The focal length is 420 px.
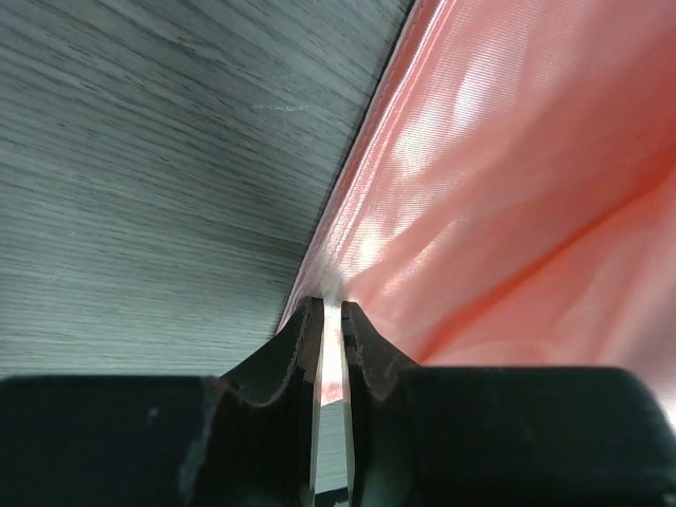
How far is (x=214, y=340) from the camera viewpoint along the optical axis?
145mm

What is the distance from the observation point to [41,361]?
120 mm

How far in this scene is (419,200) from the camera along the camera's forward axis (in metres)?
0.137

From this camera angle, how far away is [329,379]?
0.636ft

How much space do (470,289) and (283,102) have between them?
0.130 meters

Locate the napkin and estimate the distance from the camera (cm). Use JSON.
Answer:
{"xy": [507, 190], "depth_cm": 15.5}

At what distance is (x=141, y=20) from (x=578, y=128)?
0.143 metres

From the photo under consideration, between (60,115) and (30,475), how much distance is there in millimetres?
73

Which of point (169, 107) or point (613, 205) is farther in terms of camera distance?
point (613, 205)

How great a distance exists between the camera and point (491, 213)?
0.161m

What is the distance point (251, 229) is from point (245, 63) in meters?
0.046

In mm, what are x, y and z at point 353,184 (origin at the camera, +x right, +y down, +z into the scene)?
(4, -21, 120)

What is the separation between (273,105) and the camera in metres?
0.095

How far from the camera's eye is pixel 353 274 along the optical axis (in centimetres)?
14.8

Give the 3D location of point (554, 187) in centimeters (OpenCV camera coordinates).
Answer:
(8.7, -2.8, 16.6)

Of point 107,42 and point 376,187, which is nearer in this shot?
point 107,42

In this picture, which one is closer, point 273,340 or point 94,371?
point 273,340

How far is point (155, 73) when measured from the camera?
3.19 inches
